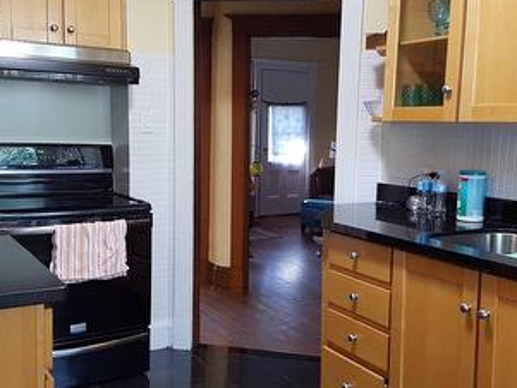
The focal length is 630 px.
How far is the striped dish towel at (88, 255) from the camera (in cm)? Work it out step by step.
Endpoints: (51, 251), (127, 251)
Real size ≈ 34.2 cm
Apparent size = 127 - 51 = 76 px
Depth = focal length * real size / apparent size = 630 * 34.2 / 76 = 283.5 cm
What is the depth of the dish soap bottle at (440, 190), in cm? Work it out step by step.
Endpoints: (439, 173), (438, 214)
Real size ≈ 17.8 cm
Apparent size = sqrt((439 - 438)^2 + (214 - 173)^2) = 41 px
Depth = focal length * real size / apparent size = 630 * 17.8 / 41 = 273.5 cm
